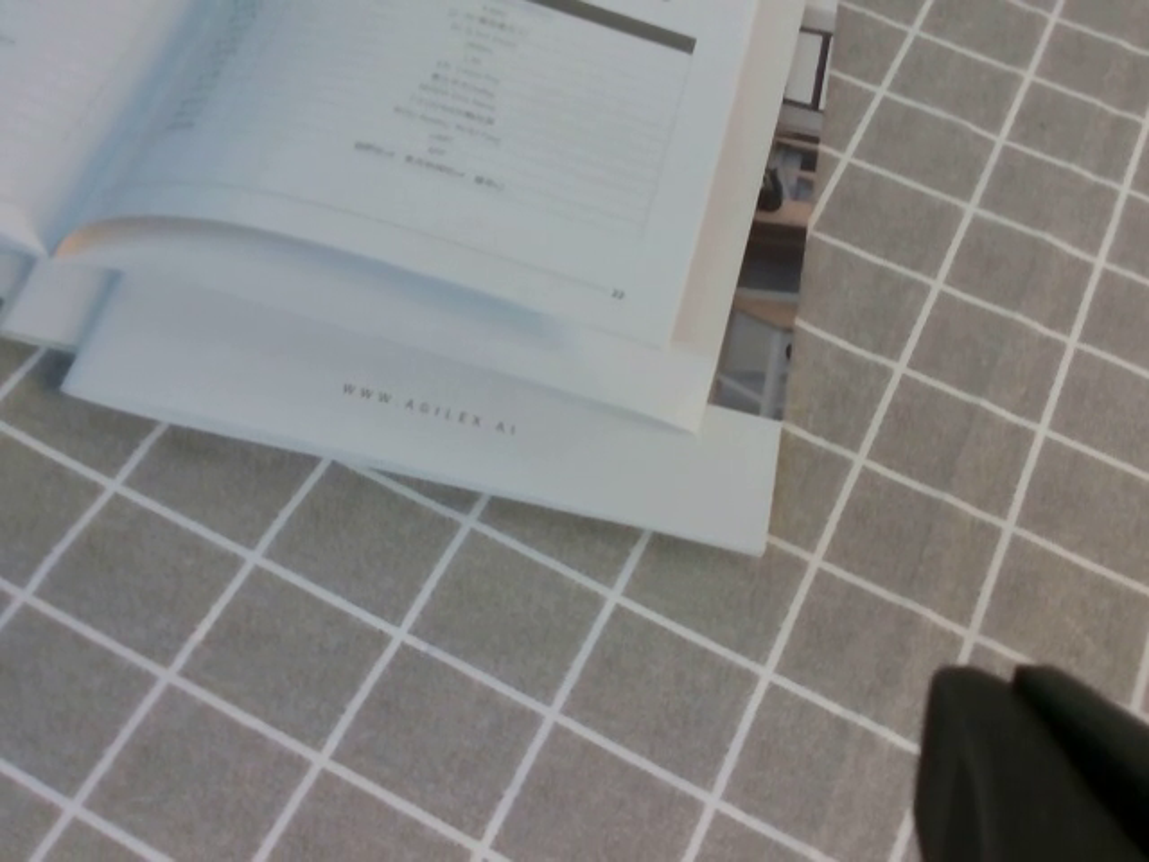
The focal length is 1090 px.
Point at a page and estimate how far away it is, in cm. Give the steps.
Pixel: (521, 151)
Opposite edges: (202, 55), (713, 174)
Span in pixels = sqrt((713 - 202)**2 + (174 - 55)**2) = 525 px
Real span ~ 16.5 cm
Distance from the camera = focal length * real span / span in pixels = 1090 * 16.5 / 525 = 34.3 cm
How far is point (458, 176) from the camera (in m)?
0.318
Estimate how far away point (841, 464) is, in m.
0.346
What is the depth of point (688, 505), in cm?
32.7
